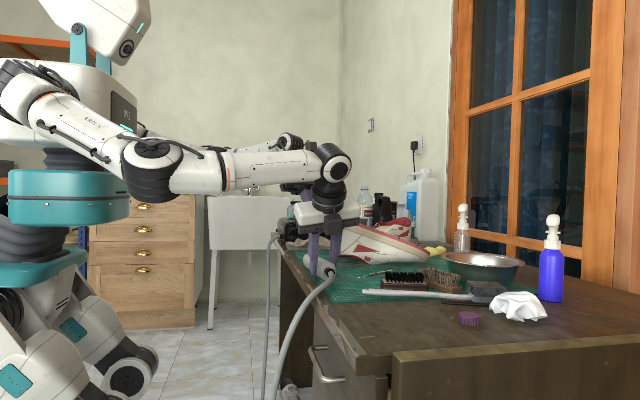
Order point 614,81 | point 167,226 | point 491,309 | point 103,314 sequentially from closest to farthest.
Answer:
point 491,309 → point 614,81 → point 103,314 → point 167,226

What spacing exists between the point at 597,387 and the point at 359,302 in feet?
1.145

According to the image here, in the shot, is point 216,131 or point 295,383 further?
point 216,131

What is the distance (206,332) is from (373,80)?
1921mm

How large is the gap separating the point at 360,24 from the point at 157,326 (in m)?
2.466

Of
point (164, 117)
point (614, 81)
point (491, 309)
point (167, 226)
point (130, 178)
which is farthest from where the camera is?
point (164, 117)

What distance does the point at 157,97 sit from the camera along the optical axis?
2.772m

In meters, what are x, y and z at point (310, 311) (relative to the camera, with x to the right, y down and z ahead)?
(-0.044, 0.516, 1.695)

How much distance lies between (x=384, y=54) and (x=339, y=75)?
0.950m

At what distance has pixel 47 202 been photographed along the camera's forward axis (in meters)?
0.753

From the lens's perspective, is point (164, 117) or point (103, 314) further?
point (164, 117)

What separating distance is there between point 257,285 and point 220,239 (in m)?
0.788

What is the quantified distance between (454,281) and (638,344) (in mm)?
281

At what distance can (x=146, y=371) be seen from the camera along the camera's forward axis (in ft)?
3.302

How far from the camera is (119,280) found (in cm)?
223.0

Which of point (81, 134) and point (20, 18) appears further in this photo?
point (20, 18)

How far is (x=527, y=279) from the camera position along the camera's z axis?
2.855ft

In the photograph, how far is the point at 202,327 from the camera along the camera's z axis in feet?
7.883

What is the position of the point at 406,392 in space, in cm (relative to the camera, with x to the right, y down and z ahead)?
(10.1, 22.6, 43.0)

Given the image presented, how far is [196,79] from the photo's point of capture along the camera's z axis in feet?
9.276

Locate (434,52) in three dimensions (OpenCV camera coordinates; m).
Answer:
(0.499, -0.643, 1.595)

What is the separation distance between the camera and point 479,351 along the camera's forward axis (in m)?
0.456

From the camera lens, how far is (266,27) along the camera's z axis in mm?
2927
